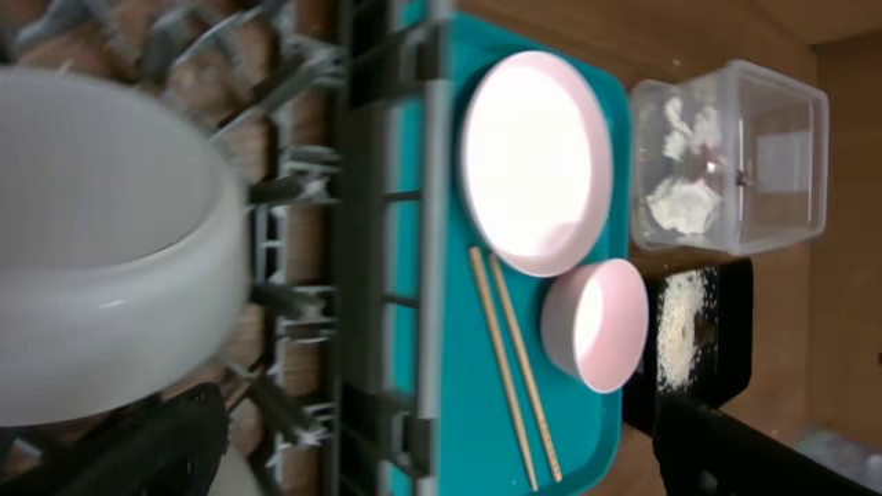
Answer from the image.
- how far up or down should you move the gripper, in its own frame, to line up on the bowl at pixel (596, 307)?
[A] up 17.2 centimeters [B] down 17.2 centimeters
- B
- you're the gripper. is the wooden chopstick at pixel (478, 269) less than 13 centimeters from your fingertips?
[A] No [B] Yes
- A
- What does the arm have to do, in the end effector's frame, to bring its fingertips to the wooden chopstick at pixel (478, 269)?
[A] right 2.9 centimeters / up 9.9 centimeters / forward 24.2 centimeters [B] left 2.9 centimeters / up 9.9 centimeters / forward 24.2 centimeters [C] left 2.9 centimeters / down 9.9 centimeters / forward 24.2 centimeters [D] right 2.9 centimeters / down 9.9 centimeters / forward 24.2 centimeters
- D
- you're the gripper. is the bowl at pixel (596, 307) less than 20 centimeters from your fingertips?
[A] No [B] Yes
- A
